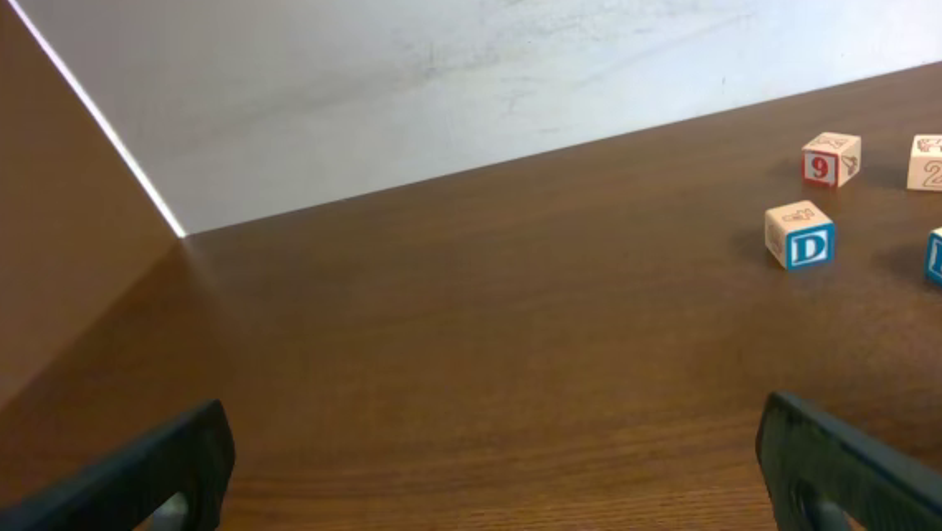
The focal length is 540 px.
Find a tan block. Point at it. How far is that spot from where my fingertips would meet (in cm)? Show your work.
Where the fingertips would meet: at (494, 424), depth ≈ 9.5 cm
Tan block: at (939, 149), depth ≈ 36.3 cm
Forward = object depth - fingertip depth = 36.3 - 9.5 = 26.8 cm
Right of the fingertips ≈ 30.2 cm
Down from the fingertips ≈ -9.2 cm
Distance = sqrt(forward^2 + right^2 + down^2) = sqrt(26.8^2 + 30.2^2 + (-9.2)^2) = 41.4 cm
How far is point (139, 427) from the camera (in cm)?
39.9
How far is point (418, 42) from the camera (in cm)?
56.8
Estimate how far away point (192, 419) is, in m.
0.082
